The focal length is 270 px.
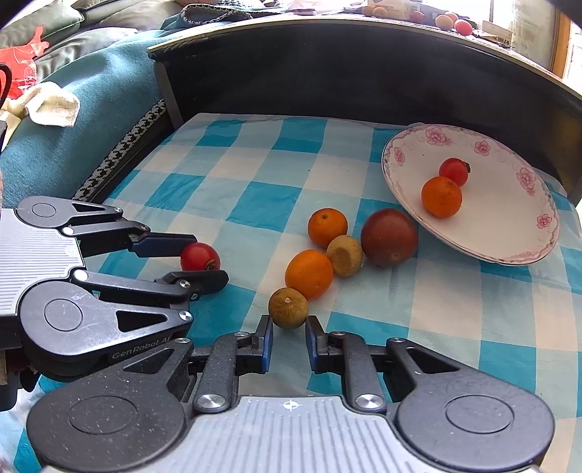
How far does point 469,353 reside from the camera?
0.144m

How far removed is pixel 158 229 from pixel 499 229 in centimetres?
32.1

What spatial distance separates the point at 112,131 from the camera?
285mm

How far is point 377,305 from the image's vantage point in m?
0.177

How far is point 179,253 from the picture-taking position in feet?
0.643

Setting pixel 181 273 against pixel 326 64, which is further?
pixel 326 64

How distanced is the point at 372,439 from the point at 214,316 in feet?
0.529

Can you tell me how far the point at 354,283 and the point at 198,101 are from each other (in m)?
0.355

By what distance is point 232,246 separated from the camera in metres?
0.222

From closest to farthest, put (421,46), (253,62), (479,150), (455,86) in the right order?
(421,46)
(455,86)
(479,150)
(253,62)

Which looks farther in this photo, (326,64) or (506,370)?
(326,64)

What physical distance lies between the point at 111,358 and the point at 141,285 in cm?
4.5

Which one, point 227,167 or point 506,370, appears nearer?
point 506,370

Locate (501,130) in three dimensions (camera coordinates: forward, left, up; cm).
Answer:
(21.5, -24.2, 14.6)

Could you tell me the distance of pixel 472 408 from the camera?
45 mm

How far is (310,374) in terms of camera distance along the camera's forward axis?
0.513 ft

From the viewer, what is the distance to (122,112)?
11.44 inches

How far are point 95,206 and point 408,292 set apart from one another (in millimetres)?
232

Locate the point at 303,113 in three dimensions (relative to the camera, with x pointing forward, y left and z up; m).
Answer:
(0.313, -0.015, 0.184)

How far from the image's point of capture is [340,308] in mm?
181

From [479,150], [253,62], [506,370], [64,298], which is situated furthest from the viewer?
[253,62]

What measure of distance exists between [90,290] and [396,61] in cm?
31.9

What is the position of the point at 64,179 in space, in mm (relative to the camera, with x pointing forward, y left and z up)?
(237, 283, 96)
